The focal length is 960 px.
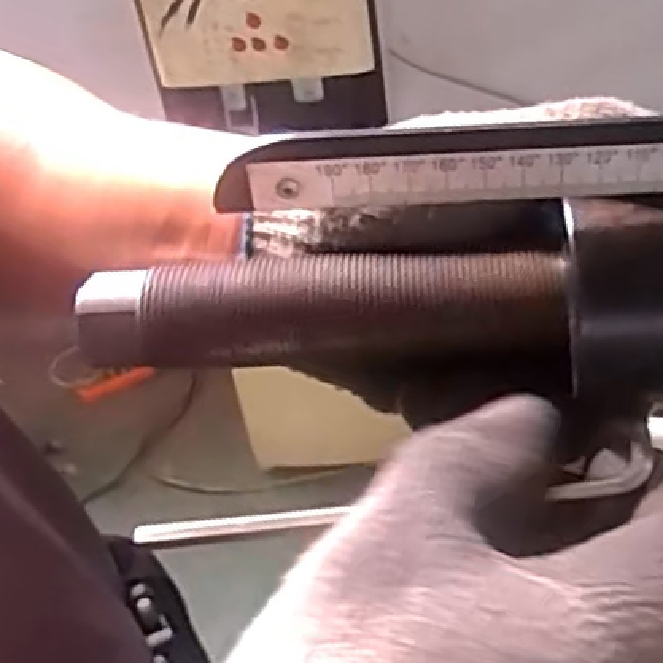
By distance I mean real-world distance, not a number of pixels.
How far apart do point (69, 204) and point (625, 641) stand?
0.242 meters

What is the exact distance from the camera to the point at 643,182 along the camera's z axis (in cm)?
24.0

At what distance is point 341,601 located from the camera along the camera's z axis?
0.725ft

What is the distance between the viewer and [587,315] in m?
0.258

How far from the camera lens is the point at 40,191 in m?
0.362

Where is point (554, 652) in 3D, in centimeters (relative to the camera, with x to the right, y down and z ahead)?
(4.6, 6.4, 20.4)

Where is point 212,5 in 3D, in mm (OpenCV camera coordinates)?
(-149, -410, 1184)

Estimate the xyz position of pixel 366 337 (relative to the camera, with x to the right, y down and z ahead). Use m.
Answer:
(0.011, 0.001, 0.282)

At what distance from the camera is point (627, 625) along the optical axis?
0.209m

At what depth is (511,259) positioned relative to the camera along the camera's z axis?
0.881 ft

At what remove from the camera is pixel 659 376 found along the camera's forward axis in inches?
10.37

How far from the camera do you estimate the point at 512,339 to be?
0.891ft

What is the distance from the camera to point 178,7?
1.192 metres
